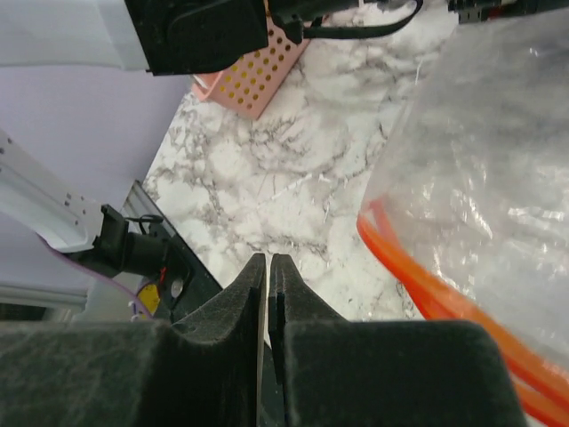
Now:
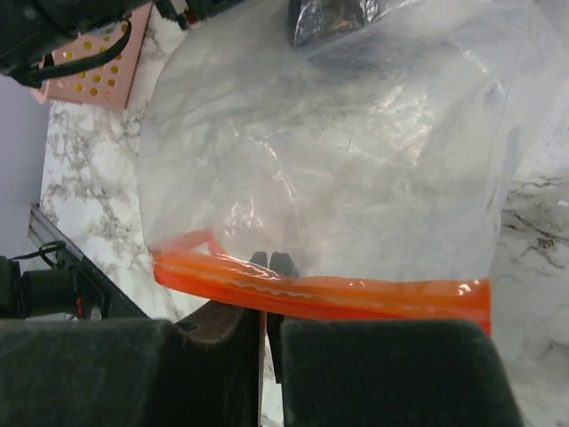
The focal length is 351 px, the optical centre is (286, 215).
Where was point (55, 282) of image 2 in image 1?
[151, 248]
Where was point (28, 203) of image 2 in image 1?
[134, 178]
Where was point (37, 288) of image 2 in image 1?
[137, 248]
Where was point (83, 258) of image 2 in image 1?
[175, 235]
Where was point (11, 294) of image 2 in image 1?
[119, 245]
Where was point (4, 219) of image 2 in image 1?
[111, 186]
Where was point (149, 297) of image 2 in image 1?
hidden
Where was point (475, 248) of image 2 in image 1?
out of view
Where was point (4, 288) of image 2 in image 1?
[116, 239]
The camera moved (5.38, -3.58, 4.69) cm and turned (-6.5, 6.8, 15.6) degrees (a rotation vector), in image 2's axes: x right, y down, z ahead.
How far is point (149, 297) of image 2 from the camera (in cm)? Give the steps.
Same point in image 1: hidden, so can't triangulate
Depth: about 37.1 cm
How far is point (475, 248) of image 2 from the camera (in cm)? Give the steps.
Same point in image 1: out of view, so can't triangulate
Depth: about 13.6 cm
